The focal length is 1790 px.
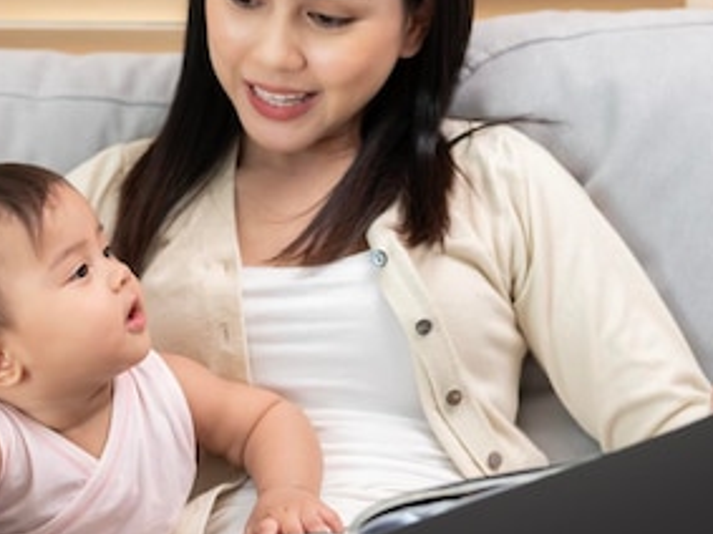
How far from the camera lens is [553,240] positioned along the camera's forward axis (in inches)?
68.8

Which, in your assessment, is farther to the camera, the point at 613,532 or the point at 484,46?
the point at 484,46

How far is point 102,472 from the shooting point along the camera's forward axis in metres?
1.50

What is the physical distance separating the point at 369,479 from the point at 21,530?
34 cm

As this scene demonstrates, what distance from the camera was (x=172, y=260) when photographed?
1.77 metres

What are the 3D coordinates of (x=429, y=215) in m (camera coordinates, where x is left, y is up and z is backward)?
(-0.07, 0.05, -1.73)

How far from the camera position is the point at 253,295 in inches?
68.7

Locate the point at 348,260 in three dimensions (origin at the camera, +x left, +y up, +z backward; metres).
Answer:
(0.01, 0.01, -1.73)

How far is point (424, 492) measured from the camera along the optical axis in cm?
113

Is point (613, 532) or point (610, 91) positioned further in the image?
point (610, 91)

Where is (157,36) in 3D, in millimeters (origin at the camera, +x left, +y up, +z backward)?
(250, 290, -2231)

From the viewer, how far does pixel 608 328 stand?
1694 millimetres

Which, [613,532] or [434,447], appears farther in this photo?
[434,447]

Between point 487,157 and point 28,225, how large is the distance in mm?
529

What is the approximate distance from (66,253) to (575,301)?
512 mm

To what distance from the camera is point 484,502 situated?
3.61 ft

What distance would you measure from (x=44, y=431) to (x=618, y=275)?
1.88ft

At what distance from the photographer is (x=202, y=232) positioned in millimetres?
1785

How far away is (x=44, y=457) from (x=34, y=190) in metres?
0.22

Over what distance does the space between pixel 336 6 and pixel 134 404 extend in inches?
16.3

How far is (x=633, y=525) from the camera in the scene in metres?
1.21
